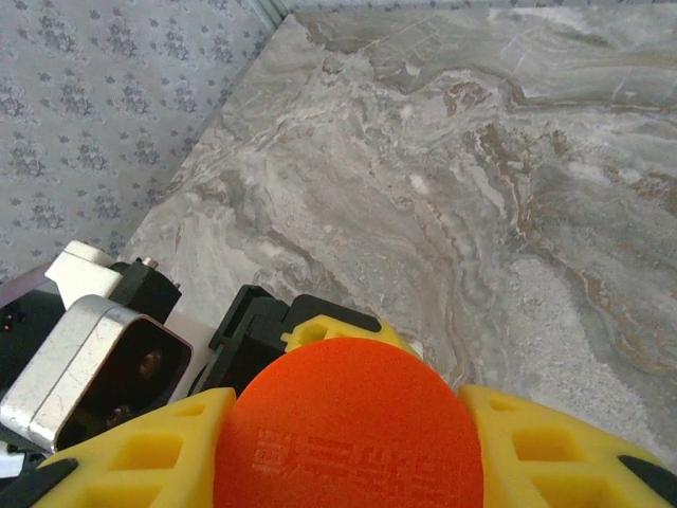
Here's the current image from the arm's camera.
1. Is the surface at (115, 391) farther from the camera than the surface at (235, 420), or is it the other way around?
The surface at (115, 391).
2. What's the depth of the surface at (624, 31) in this frame? Give it in millimeters.
Approx. 404 mm.
3. Distance of the surface at (550, 349) from the lens? Give it in millimeters.
Approx. 317 mm.
4. Relative to the camera, is the surface at (194, 48) farther off than the surface at (499, 328)? Return a boolean.
True
5. distance camera the surface at (201, 173)
Give it in millimeters.
Approx. 661 mm.
6. Not the pixel distance, the real one: how far is the surface at (115, 391) from the surface at (624, 31)? Give it in millimeters.
Approx. 518 mm.
7. What is the true 3D distance from the surface at (235, 420) to the surface at (194, 48)? Give it in millimeters.
Approx. 784 mm.
